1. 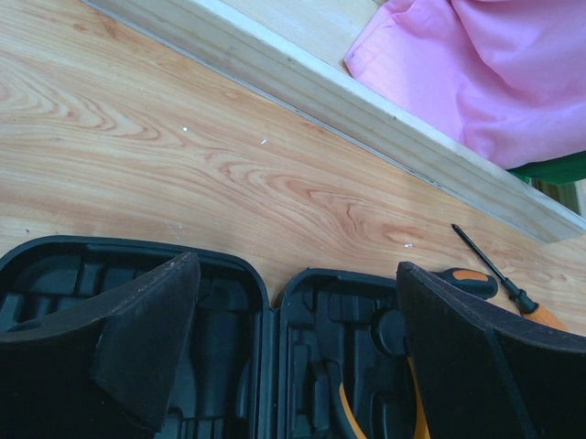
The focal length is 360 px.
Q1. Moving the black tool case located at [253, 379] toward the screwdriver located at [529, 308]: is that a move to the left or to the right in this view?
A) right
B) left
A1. A) right

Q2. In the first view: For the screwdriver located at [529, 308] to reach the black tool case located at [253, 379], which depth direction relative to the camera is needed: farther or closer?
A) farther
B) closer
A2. B) closer

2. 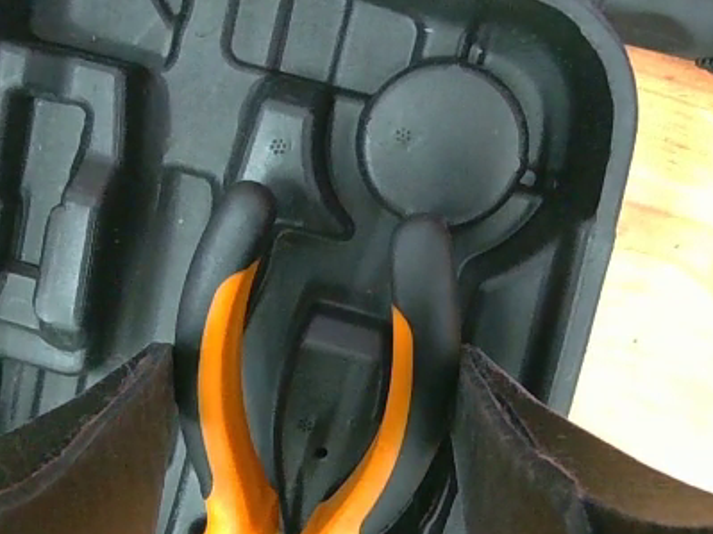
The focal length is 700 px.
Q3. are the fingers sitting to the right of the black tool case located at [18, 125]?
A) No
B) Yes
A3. B) Yes

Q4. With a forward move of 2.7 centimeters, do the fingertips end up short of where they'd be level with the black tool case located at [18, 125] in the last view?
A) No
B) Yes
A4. B) Yes

